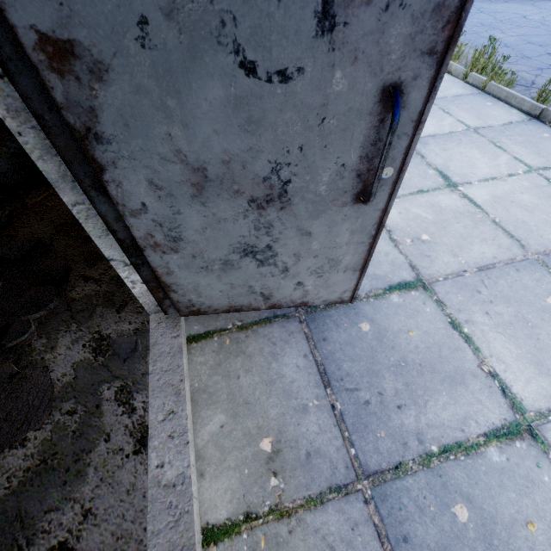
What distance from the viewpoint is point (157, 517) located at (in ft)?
4.01

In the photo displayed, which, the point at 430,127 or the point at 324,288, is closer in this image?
the point at 324,288

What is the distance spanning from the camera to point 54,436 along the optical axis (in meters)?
1.42

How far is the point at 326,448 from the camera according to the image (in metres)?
1.46

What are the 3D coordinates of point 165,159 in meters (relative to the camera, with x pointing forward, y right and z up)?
(0.98, -0.39, 0.41)

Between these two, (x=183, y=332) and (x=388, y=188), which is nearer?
(x=388, y=188)

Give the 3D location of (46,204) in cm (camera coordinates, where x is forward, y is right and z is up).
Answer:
(259, -216, 67)

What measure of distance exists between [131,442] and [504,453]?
193cm

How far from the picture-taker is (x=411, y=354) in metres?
1.76

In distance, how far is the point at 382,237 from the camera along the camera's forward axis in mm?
2408

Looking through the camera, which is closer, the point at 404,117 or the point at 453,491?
the point at 404,117

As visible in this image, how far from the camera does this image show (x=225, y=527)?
1.28m

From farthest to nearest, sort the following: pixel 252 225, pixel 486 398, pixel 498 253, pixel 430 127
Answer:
pixel 430 127 > pixel 498 253 > pixel 486 398 > pixel 252 225

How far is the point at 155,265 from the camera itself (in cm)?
142

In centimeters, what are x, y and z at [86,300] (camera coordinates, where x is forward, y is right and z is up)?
(193, -132, -17)

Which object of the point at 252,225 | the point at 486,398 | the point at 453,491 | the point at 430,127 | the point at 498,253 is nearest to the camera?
the point at 252,225

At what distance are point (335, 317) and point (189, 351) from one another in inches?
39.7

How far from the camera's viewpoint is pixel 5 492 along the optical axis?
1.29 meters

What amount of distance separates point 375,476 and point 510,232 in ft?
7.69

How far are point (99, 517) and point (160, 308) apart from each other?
1.05m

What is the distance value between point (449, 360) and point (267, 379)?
116 cm

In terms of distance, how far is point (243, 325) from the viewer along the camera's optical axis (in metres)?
1.90

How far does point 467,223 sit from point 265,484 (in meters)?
2.61
